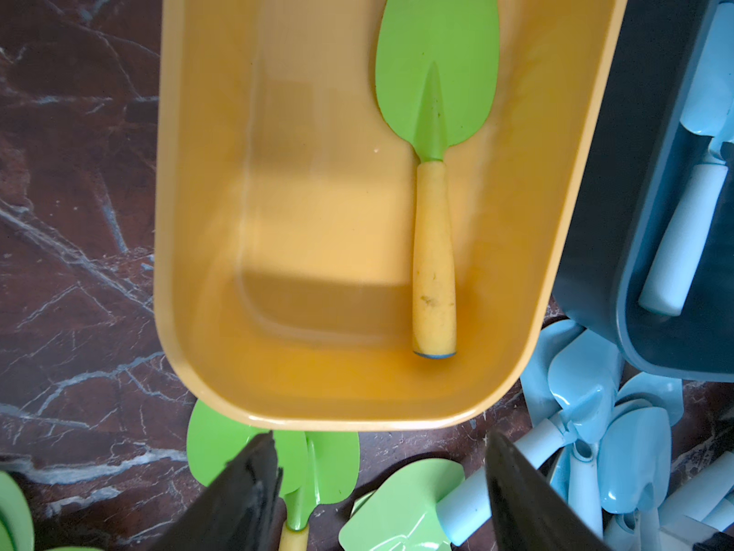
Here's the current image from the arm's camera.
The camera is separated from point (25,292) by sixteen centimetres.
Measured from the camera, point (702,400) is twenty-nine centimetres away.
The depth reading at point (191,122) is eleven centimetres.
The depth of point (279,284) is eighteen centimetres.
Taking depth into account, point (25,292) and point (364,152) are eighteen centimetres apart.
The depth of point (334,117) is seventeen centimetres.
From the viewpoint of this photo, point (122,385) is eighteen centimetres away.
